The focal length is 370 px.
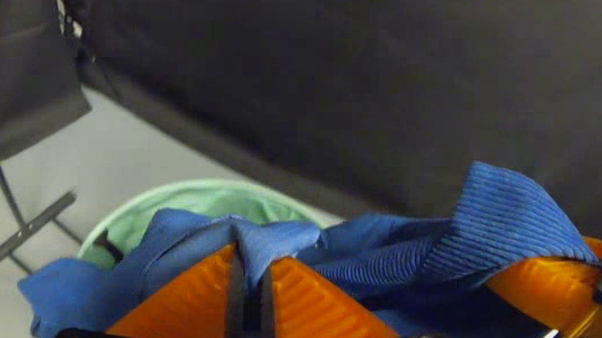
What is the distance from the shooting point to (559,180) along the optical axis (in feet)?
2.786

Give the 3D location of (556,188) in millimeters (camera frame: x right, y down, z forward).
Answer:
(737, 115, 875)

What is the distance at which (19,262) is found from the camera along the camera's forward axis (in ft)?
2.472

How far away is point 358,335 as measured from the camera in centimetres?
8.3

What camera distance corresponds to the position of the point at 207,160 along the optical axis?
3.580 ft

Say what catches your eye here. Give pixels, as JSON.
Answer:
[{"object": "blue garment", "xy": [398, 250]}, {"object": "pale green laundry hamper", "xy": [181, 193]}]

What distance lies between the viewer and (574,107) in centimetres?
64.7

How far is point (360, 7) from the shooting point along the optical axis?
586mm

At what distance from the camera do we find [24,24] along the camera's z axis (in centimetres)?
62.5

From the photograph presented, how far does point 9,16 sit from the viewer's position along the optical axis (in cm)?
57.2

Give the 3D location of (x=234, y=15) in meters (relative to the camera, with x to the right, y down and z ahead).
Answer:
(-0.130, -0.345, 0.659)
